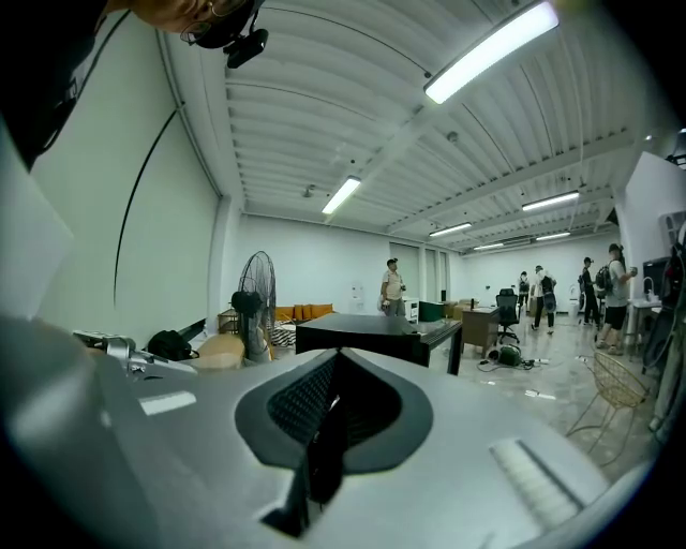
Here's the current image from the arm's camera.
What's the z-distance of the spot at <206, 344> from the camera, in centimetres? 155.6
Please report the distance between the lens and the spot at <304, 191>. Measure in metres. 2.487
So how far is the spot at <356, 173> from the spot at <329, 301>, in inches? 118.7
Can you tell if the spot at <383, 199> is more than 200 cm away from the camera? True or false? True.
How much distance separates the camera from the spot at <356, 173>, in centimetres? 248.8
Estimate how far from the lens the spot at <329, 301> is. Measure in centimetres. 415.8
